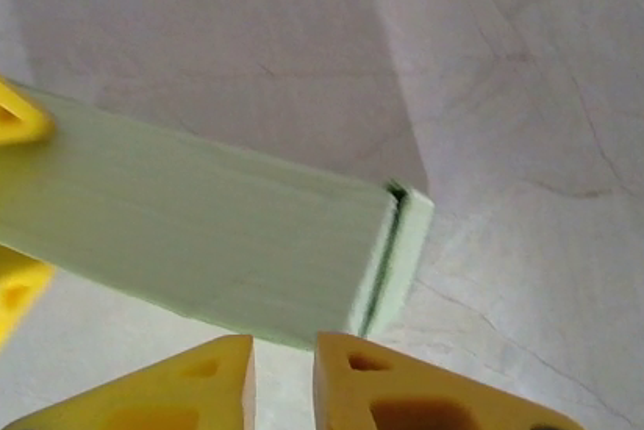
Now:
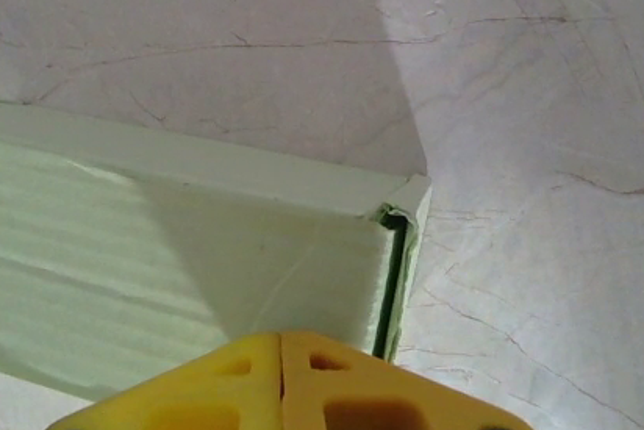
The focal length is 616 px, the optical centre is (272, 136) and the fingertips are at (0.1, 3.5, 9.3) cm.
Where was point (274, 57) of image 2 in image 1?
[292, 84]
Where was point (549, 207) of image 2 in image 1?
[515, 208]
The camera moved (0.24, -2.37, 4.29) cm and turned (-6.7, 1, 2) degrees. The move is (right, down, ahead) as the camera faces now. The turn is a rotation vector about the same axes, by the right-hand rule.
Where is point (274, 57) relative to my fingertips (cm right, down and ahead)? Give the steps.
In image 1: (292, 84)
Lens distortion: small
Without the rotation = (292, 84) rotated by (6.7, -1, -2) degrees = (278, 10)
Shift in y = 10 - 57 = -47 px
Pixels from centre = 10 - 136 = -126 px
Depth = (focal length * move down - pixels from centre * move ahead) / shift = (616 * (-2.37) - (-126) * 4.29) / (-47) = (-1459.92 - (-540.54)) / (-47) = -919.38 / (-47) = 19.6 cm
Right of the camera = (x - centre x) * depth / focal length = (274 - 272) * 19.6 / 616 = 0.1 cm
Down from the camera = (y - centre y) * depth / focal length = (57 - 136) * 19.6 / 616 = -2.5 cm
Offset = (right, down, depth) - fingertips = (0.1, -2.5, 19.6) - (0.1, 3.5, 9.3) = (0.0, -6.0, 10.3) cm
Would the fingertips close on that exact spot? no
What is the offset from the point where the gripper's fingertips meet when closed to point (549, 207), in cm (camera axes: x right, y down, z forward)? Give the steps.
In image 1: (515, 208)
Lens distortion: small
Without the rotation = (515, 208) rotated by (6.7, -1, -2) degrees = (502, 127)
Shift in y = 127 - 207 = -80 px
Pixels from centre = 127 - 136 = -9 px
Depth = (focal length * move down - pixels from centre * move ahead) / shift = (616 * (-2.37) - (-9) * 4.29) / (-80) = (-1459.92 - (-38.61)) / (-80) = -1421.31 / (-80) = 17.8 cm
Right of the camera = (x - centre x) * depth / focal length = (549 - 272) * 17.8 / 616 = 8.0 cm
Down from the camera = (y - centre y) * depth / focal length = (207 - 136) * 17.8 / 616 = 2.1 cm
Offset = (right, down, depth) - fingertips = (8.0, 2.1, 17.8) - (0.1, 3.5, 9.3) = (7.9, -1.4, 8.5) cm
Would the fingertips close on that exact spot? no
